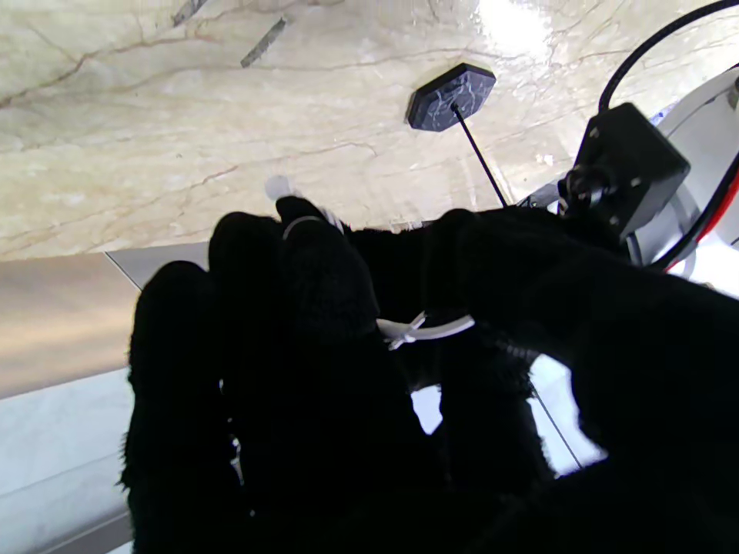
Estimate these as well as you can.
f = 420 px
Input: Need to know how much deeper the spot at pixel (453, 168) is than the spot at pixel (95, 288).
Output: 13.5 cm
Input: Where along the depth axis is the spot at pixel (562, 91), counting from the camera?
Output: 53.1 cm
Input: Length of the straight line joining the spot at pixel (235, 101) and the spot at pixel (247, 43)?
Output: 5.8 cm
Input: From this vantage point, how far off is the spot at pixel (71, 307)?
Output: 48.9 cm
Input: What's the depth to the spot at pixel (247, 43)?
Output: 29.3 cm
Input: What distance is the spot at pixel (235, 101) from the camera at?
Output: 34.2 cm
